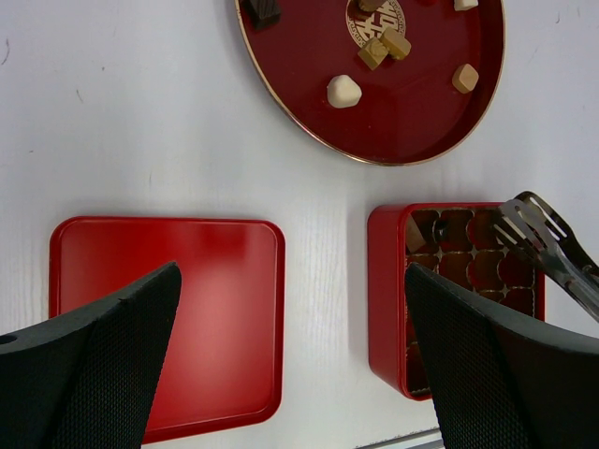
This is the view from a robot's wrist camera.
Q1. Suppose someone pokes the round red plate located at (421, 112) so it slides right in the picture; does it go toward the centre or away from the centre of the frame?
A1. away from the centre

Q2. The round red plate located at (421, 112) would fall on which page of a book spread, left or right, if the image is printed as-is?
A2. right

